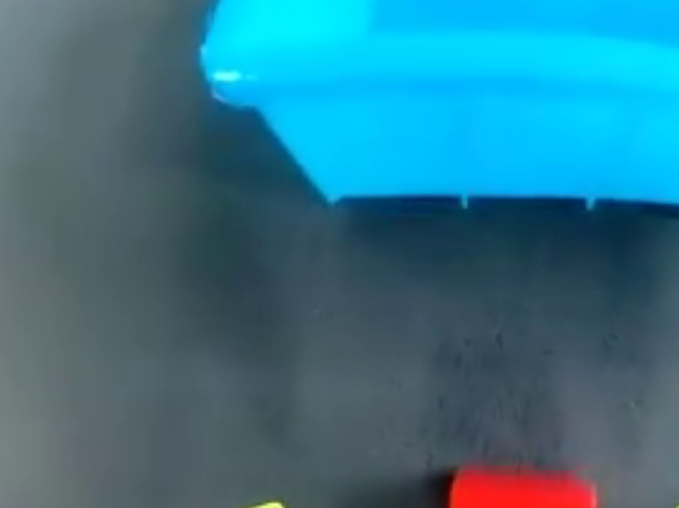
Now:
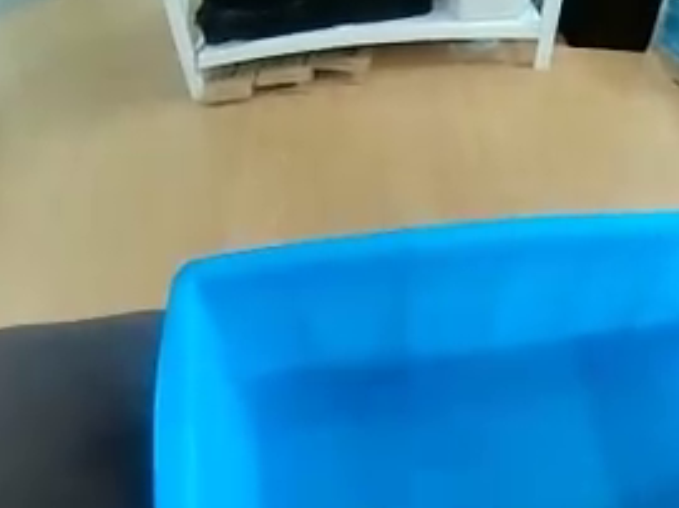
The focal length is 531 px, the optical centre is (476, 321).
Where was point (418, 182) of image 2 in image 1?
out of view
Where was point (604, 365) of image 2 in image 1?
out of view
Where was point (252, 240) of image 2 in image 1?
out of view
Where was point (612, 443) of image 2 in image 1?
out of view
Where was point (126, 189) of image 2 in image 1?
out of view
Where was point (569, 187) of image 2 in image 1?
out of view
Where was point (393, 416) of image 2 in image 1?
out of view
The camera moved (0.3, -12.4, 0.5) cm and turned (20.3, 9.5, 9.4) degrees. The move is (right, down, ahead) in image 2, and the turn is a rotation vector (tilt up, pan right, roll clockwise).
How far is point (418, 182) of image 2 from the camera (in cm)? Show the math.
In image 1: out of view, so can't triangulate
Depth by eye ~ 126.3 cm
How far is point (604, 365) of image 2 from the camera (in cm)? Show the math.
In image 1: out of view, so can't triangulate
Depth by eye ~ 22.3 cm
